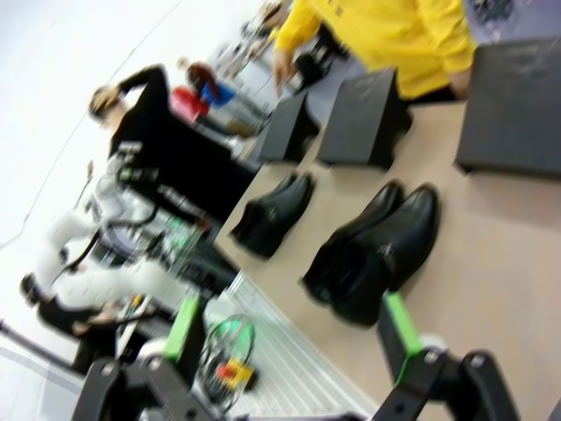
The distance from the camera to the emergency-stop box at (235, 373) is 811 mm.
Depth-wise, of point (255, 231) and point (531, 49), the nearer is point (531, 49).
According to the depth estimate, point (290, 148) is 1009 mm from the camera.
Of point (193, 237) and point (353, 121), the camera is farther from point (193, 237).
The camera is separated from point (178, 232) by 2165 mm.
